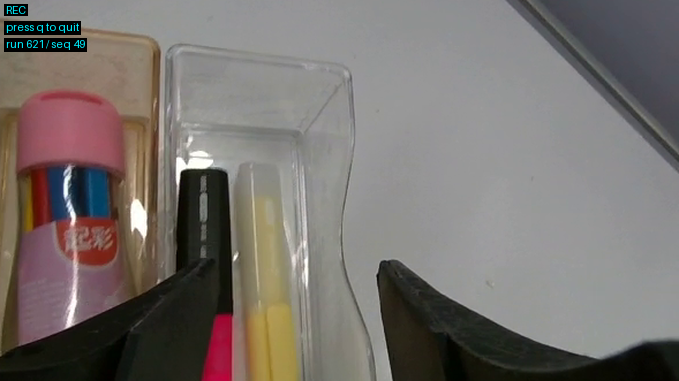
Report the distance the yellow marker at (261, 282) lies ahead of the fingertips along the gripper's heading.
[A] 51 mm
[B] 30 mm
B

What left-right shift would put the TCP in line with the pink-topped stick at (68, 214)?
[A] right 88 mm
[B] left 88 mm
B

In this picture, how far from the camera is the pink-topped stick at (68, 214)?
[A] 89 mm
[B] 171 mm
B

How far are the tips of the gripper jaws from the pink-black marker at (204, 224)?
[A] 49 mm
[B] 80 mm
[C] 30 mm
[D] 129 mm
B

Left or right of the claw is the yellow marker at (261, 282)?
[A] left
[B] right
A

